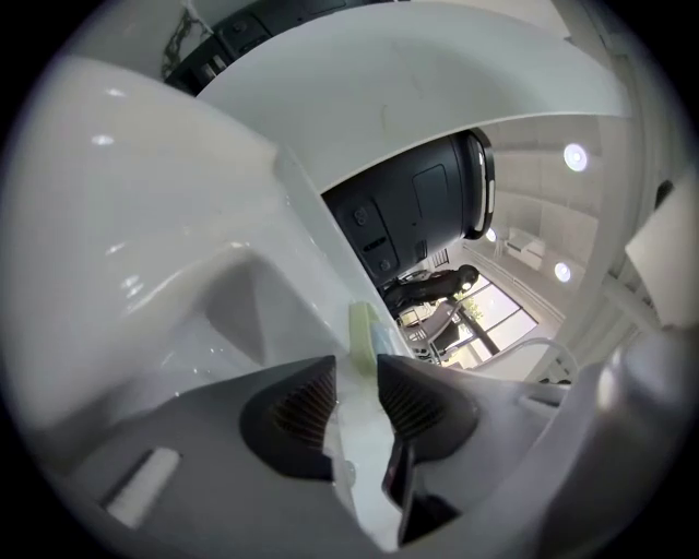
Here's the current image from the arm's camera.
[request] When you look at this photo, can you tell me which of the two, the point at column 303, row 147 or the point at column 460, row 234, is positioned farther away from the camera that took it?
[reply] point at column 460, row 234
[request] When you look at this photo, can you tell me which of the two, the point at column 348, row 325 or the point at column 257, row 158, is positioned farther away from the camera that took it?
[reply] point at column 348, row 325
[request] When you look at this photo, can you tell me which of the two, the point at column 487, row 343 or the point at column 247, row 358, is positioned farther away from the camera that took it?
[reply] point at column 487, row 343
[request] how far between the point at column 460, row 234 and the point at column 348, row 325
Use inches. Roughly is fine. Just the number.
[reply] 28
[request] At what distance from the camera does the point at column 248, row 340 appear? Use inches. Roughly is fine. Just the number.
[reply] 4
